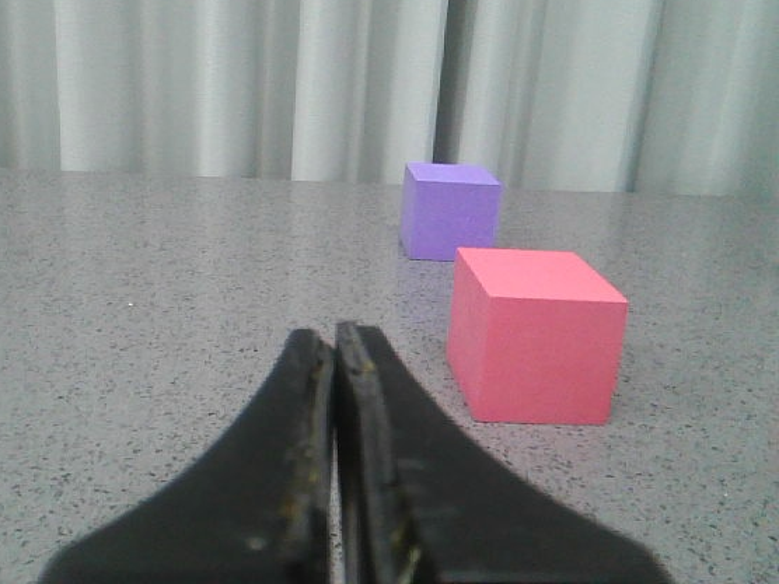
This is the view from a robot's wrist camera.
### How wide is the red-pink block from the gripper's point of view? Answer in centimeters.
Approximately 8.2cm.

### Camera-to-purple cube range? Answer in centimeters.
Approximately 49.1cm.

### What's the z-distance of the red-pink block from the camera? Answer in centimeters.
Approximately 29.6cm.

